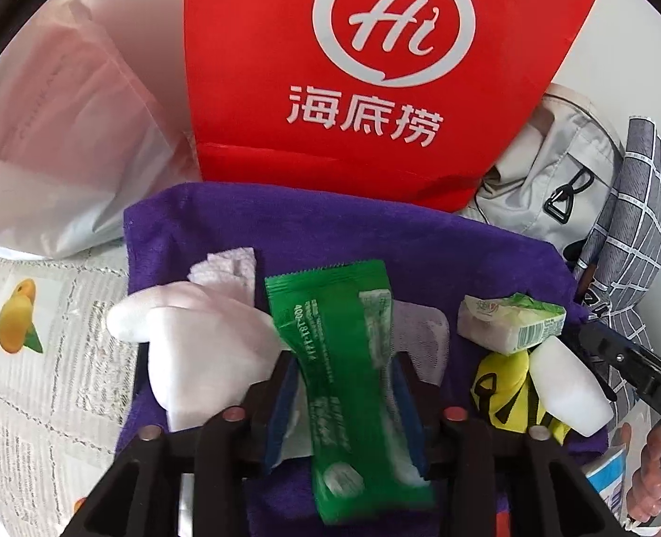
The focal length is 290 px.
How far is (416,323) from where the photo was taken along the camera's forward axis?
7.06 inches

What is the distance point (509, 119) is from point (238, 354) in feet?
0.704

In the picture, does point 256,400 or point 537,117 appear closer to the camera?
point 256,400

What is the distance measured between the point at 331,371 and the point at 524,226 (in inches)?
9.51

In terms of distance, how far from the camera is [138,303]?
0.343 feet

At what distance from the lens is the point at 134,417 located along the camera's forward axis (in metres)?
0.100

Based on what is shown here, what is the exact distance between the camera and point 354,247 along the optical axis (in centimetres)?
20.4

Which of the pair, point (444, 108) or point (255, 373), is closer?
point (255, 373)

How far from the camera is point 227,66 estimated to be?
129 millimetres

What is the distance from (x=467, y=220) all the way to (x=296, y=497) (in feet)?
0.733

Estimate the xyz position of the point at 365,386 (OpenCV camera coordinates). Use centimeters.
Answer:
(1.3, 4.6, 10.6)

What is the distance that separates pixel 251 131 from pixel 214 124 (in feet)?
0.085

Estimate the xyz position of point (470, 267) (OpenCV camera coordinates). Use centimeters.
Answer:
(11.8, -0.2, 22.4)

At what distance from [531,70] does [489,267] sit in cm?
16.8

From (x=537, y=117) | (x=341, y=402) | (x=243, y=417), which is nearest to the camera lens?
(x=243, y=417)

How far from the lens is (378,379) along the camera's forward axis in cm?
10.8

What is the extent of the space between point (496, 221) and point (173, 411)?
30.4 cm

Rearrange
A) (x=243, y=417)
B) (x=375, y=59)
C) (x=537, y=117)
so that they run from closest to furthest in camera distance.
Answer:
(x=243, y=417) < (x=375, y=59) < (x=537, y=117)

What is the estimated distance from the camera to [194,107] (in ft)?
0.495

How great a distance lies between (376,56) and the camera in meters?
0.125

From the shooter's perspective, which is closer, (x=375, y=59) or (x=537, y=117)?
(x=375, y=59)

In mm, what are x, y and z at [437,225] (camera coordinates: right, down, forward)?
(80, -33, 207)

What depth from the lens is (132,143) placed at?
0.481ft
